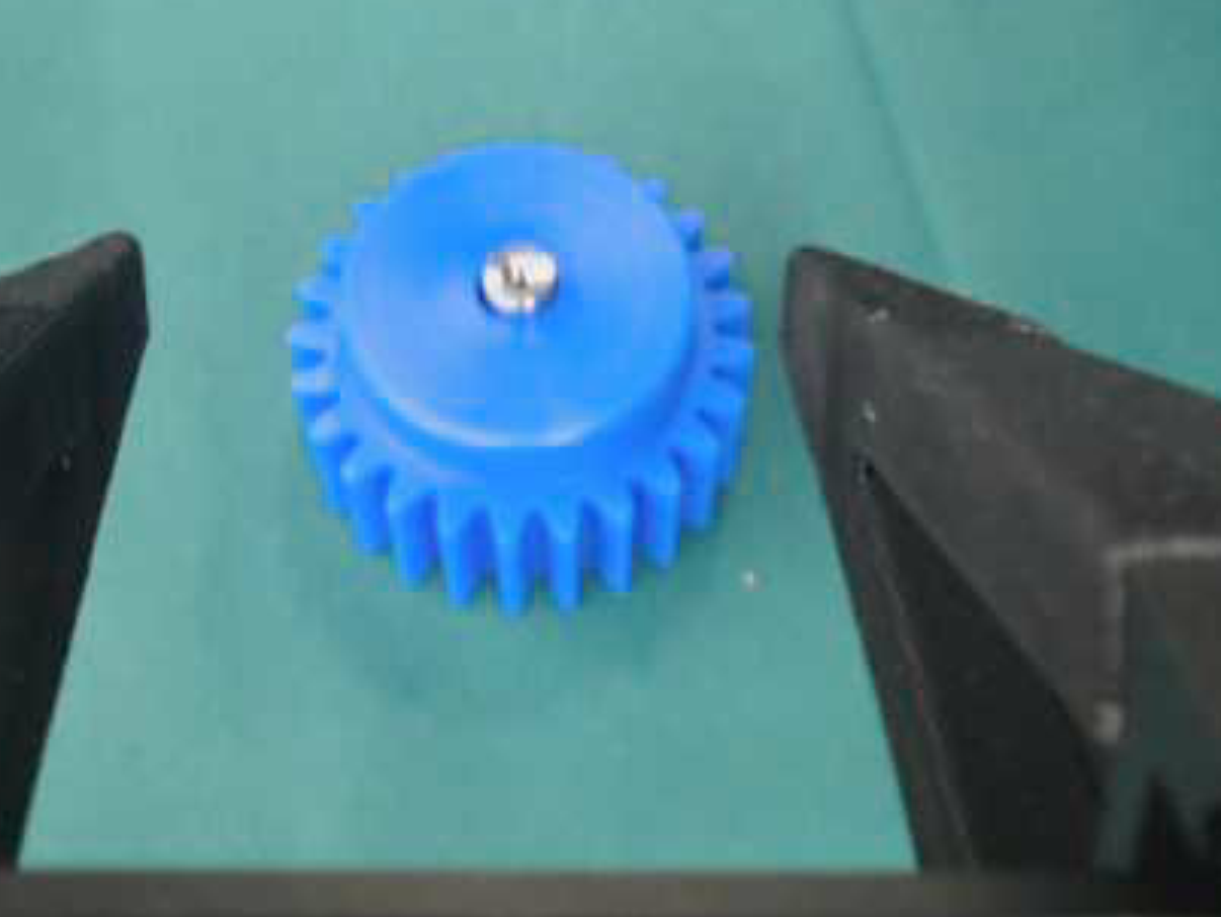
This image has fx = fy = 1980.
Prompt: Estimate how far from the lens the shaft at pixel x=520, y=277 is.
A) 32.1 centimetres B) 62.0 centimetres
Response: A)

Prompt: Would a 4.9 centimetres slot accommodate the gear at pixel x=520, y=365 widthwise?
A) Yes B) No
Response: B)

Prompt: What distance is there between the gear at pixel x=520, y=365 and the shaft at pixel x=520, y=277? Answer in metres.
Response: 0.015 metres

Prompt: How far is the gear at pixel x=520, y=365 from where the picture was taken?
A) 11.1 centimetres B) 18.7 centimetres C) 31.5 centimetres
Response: C)

